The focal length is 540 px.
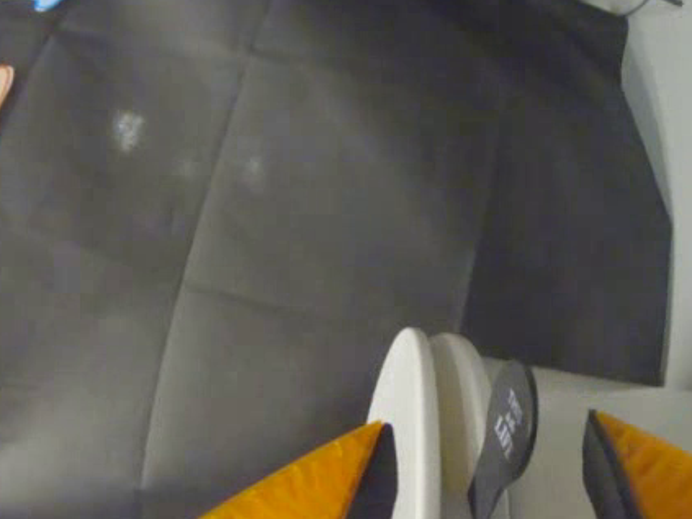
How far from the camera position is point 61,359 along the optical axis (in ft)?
2.08

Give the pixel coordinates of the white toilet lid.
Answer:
(408, 462)

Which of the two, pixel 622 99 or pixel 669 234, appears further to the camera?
pixel 622 99

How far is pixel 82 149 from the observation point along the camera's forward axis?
66.9cm

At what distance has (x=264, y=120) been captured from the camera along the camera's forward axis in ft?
2.28

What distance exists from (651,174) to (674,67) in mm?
232

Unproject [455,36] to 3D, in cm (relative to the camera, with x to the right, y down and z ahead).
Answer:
(15.6, -40.0, 76.0)

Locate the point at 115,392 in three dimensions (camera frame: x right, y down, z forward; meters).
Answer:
(-0.309, 0.195, 0.635)

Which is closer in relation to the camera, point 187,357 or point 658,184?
point 187,357

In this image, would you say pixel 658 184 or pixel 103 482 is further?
pixel 658 184

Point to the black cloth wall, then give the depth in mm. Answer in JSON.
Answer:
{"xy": [211, 185], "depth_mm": 675}

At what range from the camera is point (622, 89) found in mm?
878

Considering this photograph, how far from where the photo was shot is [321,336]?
25.76 inches

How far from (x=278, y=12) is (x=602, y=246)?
631 millimetres

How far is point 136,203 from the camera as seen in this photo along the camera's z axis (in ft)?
2.18

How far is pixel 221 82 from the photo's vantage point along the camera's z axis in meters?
0.70

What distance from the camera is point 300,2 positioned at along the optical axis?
73.7 cm

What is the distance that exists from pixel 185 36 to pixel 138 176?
0.25 m

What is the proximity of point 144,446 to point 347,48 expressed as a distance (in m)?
0.68
